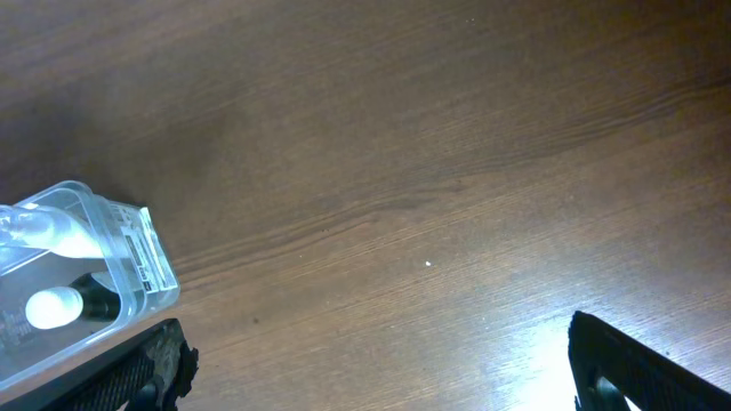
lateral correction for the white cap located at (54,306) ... left
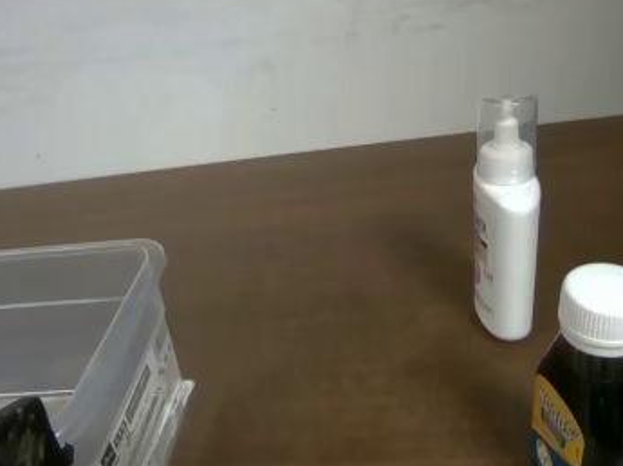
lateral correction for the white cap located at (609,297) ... right
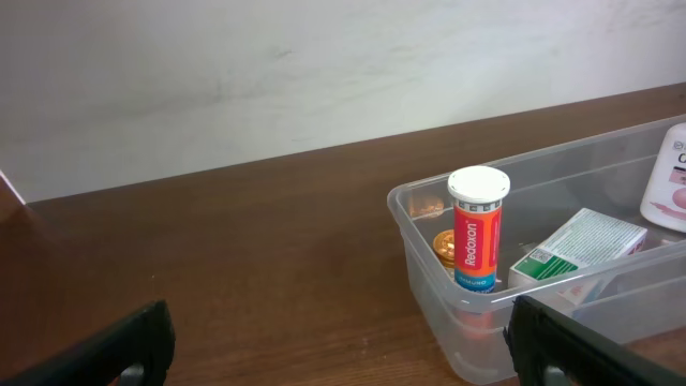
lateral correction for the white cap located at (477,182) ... right
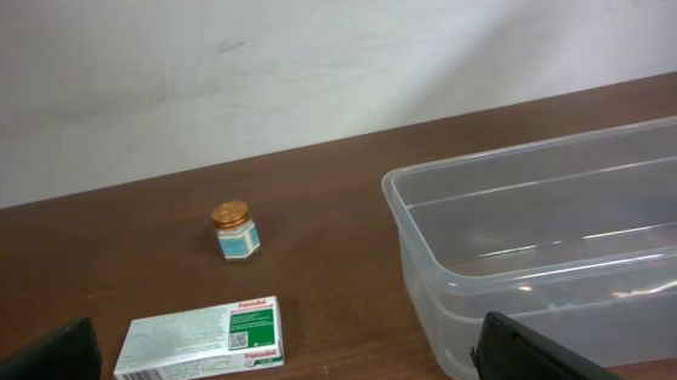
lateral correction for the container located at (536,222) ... right
